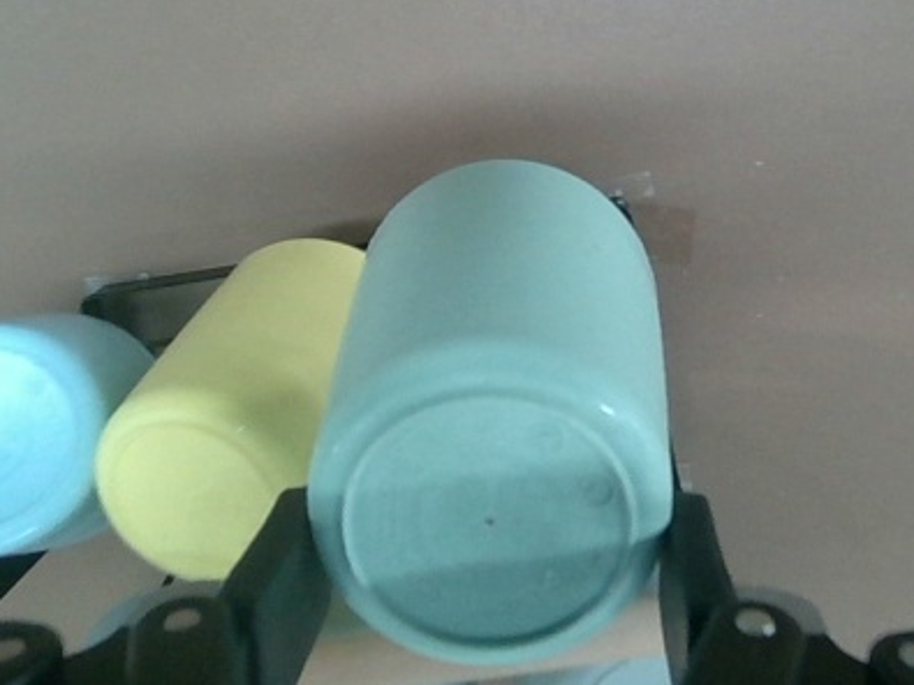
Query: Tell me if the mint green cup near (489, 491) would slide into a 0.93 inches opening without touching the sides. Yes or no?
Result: no
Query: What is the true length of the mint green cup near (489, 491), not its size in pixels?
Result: 3.9 inches
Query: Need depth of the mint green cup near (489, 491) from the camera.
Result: 5.3 inches
